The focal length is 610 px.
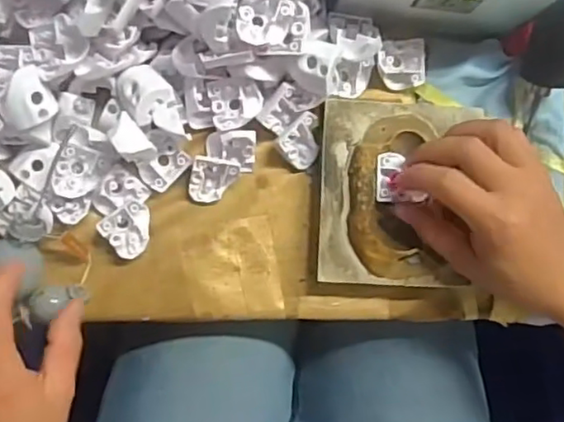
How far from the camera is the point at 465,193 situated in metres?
0.331

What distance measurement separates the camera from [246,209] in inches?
15.65

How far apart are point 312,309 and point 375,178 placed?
96 mm

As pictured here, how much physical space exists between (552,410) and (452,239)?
0.603m

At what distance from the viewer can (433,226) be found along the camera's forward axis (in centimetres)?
36.0

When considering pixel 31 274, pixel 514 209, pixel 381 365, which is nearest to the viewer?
pixel 514 209

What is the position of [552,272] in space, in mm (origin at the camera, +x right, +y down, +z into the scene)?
(152, 34, 343)

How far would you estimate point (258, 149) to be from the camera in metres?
0.403

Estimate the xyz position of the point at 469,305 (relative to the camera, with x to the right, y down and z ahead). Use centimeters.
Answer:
(12.5, 6.3, 40.9)

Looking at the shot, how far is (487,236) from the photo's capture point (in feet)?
1.093

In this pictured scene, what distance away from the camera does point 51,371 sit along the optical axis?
0.327m

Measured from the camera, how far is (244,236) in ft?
1.303

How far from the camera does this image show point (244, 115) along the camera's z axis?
384 mm

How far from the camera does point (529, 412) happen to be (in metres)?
0.863

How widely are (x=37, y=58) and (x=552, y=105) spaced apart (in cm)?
33.5

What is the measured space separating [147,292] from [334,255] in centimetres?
12.2

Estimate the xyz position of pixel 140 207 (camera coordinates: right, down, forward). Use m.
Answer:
(-0.089, -0.002, 0.385)

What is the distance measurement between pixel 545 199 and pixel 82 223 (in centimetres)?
27.5

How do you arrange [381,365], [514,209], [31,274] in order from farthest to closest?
1. [381,365]
2. [31,274]
3. [514,209]

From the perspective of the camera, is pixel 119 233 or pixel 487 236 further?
pixel 119 233

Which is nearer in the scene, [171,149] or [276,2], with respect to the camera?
[276,2]

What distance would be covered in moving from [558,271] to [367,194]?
117mm

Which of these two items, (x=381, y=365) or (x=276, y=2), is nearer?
(x=276, y=2)
